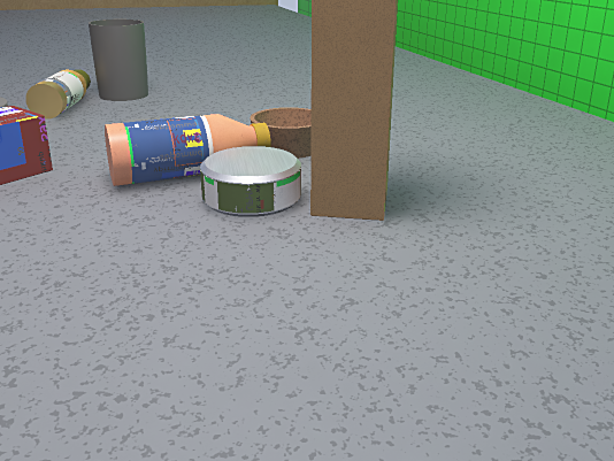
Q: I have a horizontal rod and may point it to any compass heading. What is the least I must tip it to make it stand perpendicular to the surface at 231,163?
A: approximately 90 degrees
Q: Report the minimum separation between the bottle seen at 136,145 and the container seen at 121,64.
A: approximately 280 millimetres
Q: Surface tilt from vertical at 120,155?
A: approximately 15 degrees
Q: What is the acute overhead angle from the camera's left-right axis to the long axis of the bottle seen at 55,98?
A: approximately 89 degrees
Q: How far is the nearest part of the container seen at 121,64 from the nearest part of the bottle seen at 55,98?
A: approximately 9 millimetres
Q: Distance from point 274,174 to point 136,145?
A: approximately 131 millimetres
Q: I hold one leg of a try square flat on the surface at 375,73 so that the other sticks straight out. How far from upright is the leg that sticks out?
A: approximately 90 degrees
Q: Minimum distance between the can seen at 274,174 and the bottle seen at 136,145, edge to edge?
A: approximately 9 millimetres
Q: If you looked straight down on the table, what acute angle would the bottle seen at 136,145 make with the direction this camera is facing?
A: approximately 68 degrees
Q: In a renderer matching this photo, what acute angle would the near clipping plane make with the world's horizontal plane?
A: approximately 64 degrees
